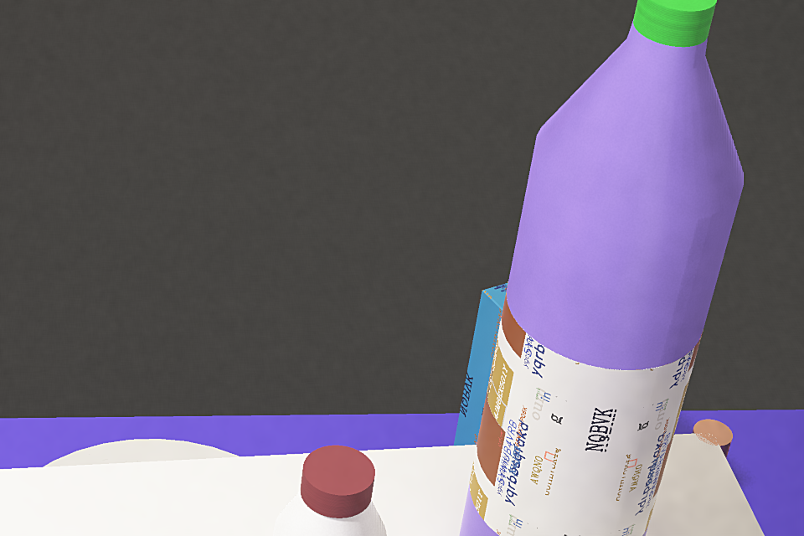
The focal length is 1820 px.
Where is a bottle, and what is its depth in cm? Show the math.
Location: (608, 289)
Endpoints: (514, 253), (713, 292)
Span in pixels = √((713 − 514)² + (292 − 253)²) = 203 px
Real span ≈ 8.6 cm
Distance = focal length × real span / span in pixels = 1820 × 8.6 / 203 = 77.1 cm
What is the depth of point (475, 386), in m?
1.14
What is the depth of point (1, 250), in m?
2.39
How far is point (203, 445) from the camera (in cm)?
120.1
